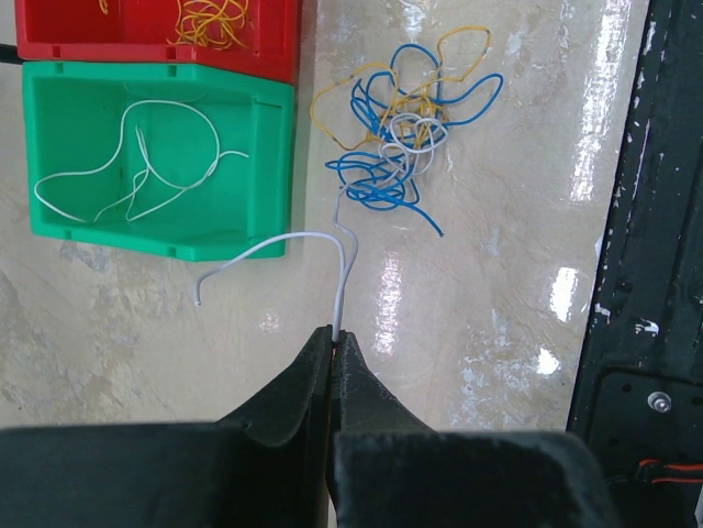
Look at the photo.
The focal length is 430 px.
From the viewpoint of this photo, the surface at (667, 349) is 275 mm away.
Of the pair the surface at (464, 273) and the surface at (250, 352), the one farther out is the surface at (250, 352).
Straight-line distance, the surface at (599, 417) to the surface at (569, 243): 123 mm.
Going straight from the surface at (464, 273) to the surface at (76, 152) covers 305 mm.
From the look of it, the surface at (599, 417) is 294 mm from the camera.
